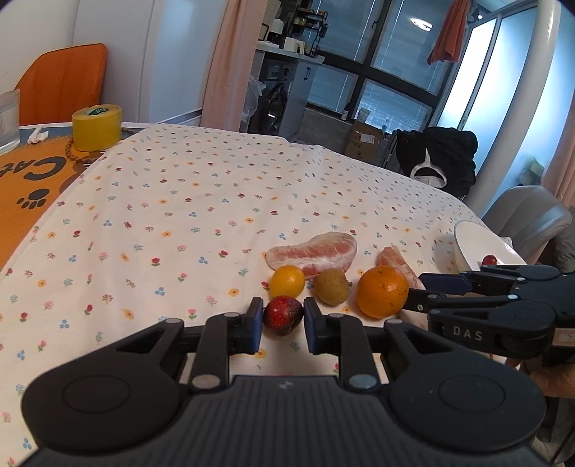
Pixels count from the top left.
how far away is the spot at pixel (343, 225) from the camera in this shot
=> Approximately 0.292m.
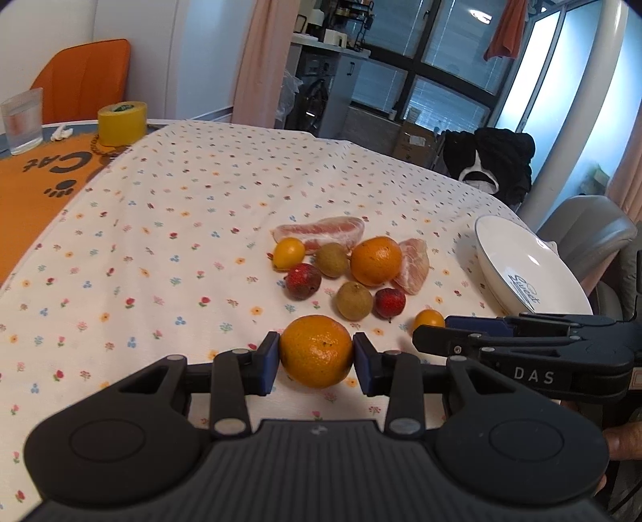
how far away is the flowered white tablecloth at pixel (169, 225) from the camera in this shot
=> Approximately 0.243m.
